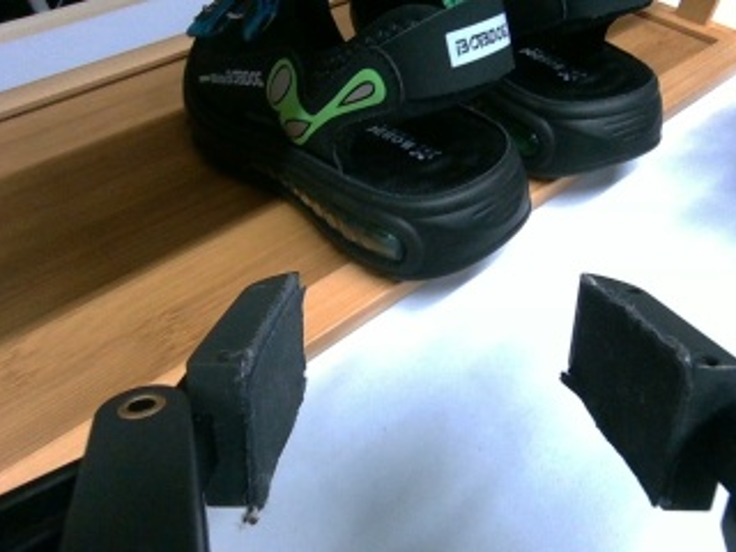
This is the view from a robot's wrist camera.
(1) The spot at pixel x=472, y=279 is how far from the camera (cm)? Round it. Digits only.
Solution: 19
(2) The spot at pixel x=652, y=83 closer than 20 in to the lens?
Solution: Yes.
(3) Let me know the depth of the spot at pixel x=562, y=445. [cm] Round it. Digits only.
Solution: 15
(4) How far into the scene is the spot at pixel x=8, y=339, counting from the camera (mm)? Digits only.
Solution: 175
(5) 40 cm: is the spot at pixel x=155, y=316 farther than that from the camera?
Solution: No.
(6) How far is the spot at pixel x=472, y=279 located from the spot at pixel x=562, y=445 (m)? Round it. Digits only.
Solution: 0.07
